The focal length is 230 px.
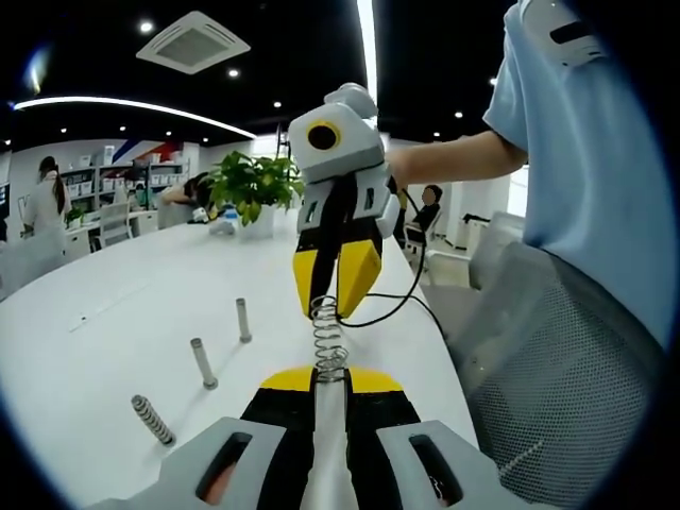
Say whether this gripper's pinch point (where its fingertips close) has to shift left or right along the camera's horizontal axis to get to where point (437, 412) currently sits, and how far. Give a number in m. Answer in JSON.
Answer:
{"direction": "right", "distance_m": 0.096}

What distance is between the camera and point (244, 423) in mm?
53

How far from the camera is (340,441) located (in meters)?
0.141

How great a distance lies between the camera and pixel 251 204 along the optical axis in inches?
27.61

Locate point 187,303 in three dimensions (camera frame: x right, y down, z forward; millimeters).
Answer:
(-254, 68, 324)

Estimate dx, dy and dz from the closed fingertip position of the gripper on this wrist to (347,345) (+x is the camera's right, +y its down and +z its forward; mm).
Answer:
(14, 44, 153)

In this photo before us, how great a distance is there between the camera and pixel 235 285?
411 millimetres

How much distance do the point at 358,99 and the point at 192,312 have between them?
361 millimetres

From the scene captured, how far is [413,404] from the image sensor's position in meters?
0.178

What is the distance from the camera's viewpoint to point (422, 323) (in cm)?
32.3

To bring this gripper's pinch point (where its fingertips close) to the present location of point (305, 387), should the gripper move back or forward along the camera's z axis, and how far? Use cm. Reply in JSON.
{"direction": "back", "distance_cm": 3.3}

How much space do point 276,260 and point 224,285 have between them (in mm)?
184

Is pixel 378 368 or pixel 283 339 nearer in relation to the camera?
pixel 378 368

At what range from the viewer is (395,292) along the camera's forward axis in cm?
42.4

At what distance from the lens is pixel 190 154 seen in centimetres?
485.7

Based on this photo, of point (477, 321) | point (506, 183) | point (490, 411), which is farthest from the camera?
point (506, 183)

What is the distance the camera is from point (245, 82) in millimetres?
2709

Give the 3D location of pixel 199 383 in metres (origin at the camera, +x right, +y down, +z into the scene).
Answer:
(-0.141, 0.124, 0.178)

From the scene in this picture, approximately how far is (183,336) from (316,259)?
0.237 metres

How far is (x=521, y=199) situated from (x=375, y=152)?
5288mm

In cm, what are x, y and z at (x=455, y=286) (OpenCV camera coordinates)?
(69.3, 12.8, 114.8)

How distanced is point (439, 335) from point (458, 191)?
4707 mm

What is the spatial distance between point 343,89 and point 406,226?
2730mm

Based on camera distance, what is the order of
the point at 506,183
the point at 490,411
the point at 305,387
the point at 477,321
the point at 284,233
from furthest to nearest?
the point at 506,183 > the point at 284,233 > the point at 477,321 > the point at 490,411 > the point at 305,387

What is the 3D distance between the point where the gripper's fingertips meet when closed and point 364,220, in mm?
96

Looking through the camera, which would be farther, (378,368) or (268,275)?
(268,275)

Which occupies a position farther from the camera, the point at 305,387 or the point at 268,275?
the point at 268,275
